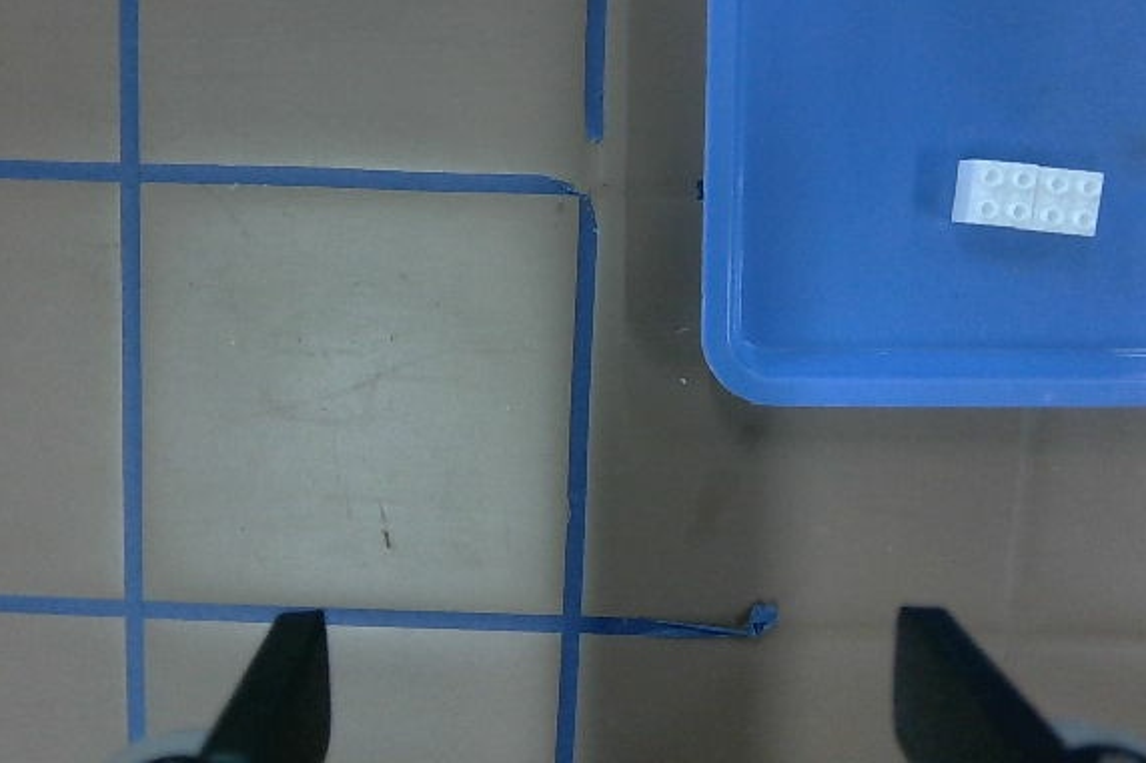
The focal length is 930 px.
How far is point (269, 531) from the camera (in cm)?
51.0
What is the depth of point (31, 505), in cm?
51.0
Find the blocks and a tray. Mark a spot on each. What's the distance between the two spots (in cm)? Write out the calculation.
Blocks: at (1030, 195), depth ≈ 46.3 cm
Tray: at (740, 365), depth ≈ 46.3 cm
Gap across the image ≈ 16.8 cm
Depth gap = 46.3 - 46.3 = 0.0 cm
Straight-line distance = √(gap across the image² + depth gap²) = √(16.8² + 0.0²) = 16.8 cm
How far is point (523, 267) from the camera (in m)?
0.49
